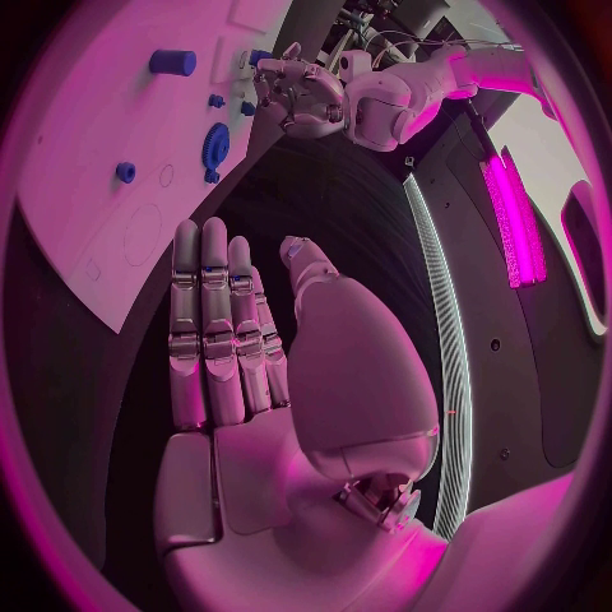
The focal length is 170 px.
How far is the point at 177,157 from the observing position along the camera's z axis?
0.143 m

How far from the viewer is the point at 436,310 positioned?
50.62 inches

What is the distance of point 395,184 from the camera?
2251mm

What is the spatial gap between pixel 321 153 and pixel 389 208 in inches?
34.94

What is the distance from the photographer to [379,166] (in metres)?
2.208

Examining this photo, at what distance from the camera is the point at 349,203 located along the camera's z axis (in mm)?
1290

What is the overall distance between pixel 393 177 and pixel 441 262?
66.52 inches

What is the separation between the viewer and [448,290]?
1.227 meters

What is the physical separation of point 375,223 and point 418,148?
7.202ft

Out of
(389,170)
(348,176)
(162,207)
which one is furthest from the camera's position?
(389,170)

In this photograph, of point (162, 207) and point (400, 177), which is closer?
point (162, 207)

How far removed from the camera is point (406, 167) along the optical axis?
2313 millimetres

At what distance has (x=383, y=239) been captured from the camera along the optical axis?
1323 millimetres

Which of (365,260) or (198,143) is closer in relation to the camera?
(198,143)

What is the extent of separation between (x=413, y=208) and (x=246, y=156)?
103.96 inches

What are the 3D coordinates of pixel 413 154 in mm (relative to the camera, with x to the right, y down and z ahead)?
(1944, -2098, 2143)

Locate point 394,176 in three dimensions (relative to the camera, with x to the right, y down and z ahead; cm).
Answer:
(163.5, -182.2, 241.9)

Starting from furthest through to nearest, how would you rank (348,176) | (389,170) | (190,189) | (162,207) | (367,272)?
(389,170), (348,176), (367,272), (190,189), (162,207)

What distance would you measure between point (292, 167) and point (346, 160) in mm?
923

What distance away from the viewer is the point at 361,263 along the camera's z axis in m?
1.070

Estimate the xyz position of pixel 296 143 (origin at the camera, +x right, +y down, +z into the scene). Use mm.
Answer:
(-44, -1207, 1317)

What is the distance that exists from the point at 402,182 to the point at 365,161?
108.3 centimetres

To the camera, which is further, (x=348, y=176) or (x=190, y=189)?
(x=348, y=176)
